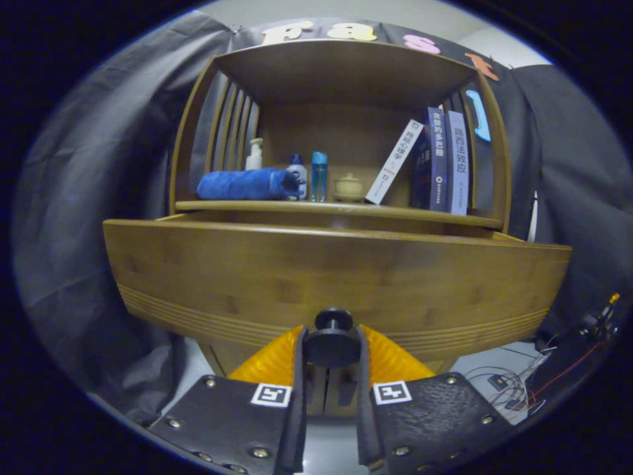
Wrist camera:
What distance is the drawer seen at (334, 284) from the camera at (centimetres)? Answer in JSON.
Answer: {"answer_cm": 14.2}
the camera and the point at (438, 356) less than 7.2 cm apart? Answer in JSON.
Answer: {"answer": false}
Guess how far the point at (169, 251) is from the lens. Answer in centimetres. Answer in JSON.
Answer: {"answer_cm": 15.1}
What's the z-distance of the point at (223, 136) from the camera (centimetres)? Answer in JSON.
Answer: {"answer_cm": 39.6}
